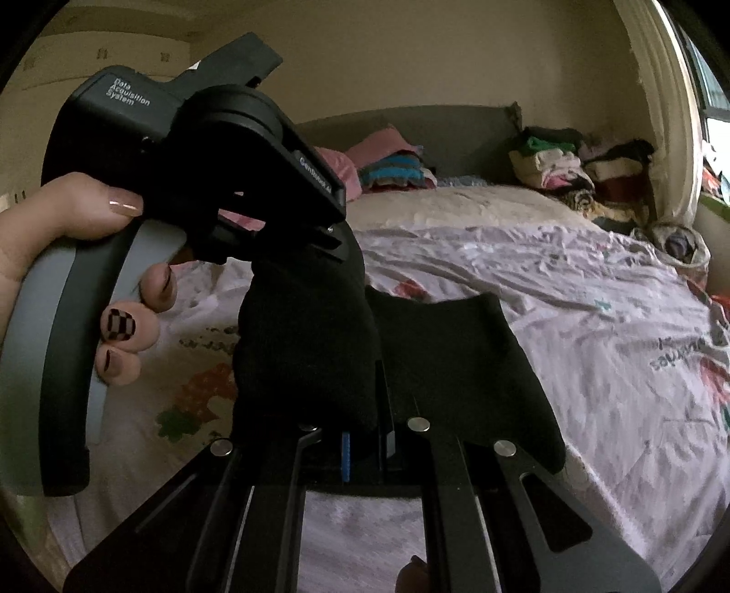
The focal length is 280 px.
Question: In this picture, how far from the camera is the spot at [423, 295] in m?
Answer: 0.360 m

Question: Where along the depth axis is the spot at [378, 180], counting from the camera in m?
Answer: 1.521 m

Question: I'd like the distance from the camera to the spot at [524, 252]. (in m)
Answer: 0.464 m

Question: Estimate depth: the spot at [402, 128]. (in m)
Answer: 1.697 m

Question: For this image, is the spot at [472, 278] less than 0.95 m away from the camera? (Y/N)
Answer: Y

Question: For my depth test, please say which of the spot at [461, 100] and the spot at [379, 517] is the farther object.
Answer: the spot at [461, 100]

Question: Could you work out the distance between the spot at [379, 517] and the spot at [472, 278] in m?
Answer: 0.338 m

